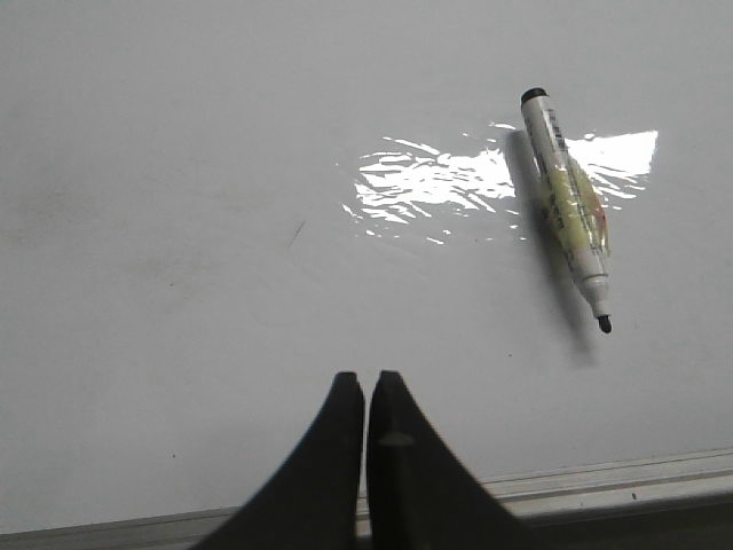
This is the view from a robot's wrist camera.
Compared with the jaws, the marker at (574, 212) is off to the right.
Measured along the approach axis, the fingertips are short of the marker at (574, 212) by 16 cm.
